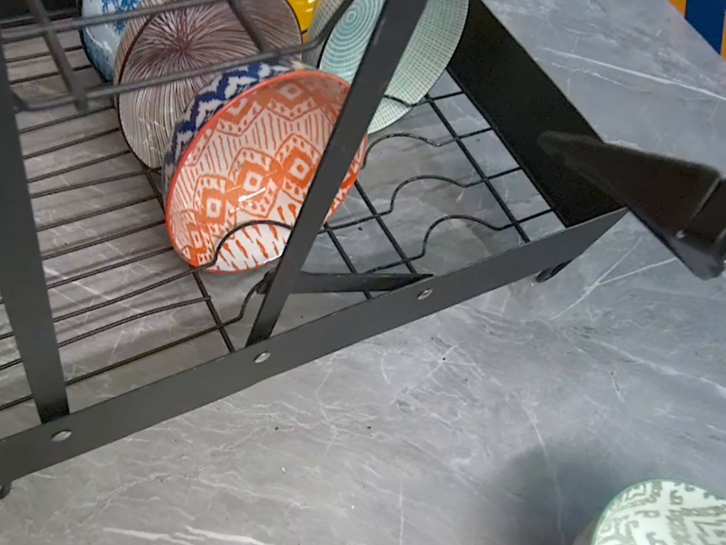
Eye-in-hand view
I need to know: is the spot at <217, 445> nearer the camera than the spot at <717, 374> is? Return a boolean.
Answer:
True
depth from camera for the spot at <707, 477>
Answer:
About 395 mm
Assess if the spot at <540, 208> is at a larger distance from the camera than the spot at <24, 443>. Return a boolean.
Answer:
True
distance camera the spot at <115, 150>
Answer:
About 359 mm
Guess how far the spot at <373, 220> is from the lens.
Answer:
About 407 mm
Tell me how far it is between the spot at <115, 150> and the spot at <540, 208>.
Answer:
About 307 mm
